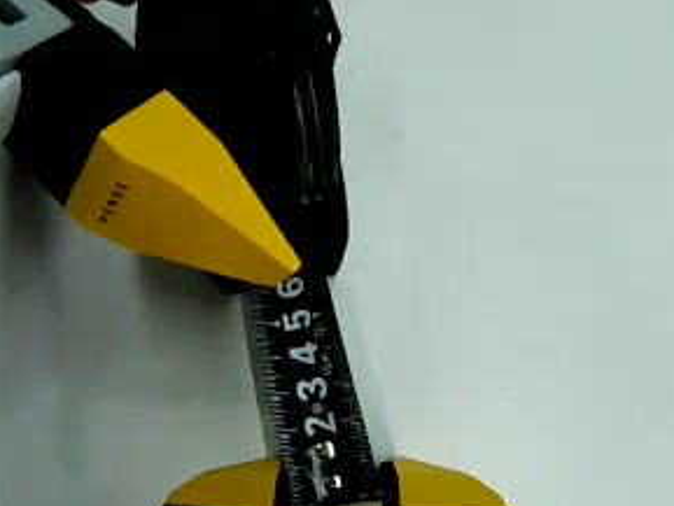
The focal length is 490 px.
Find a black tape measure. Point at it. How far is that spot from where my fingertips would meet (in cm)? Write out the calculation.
Where the fingertips would meet: pixel (350, 441), depth ≈ 12.5 cm
Black tape measure: pixel (302, 374), depth ≈ 11.6 cm
Ahead = object depth - fingertip depth = 11.6 - 12.5 = -0.9 cm
Right of the fingertips ≈ -1.2 cm
Down from the fingertips ≈ -2.3 cm
Straight-line distance = sqrt(ahead^2 + right^2 + down^2) = sqrt((-0.9)^2 + (-1.2)^2 + (-2.3)^2) = 2.7 cm
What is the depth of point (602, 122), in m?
0.184
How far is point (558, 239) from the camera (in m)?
0.159
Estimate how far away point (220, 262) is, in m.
0.108
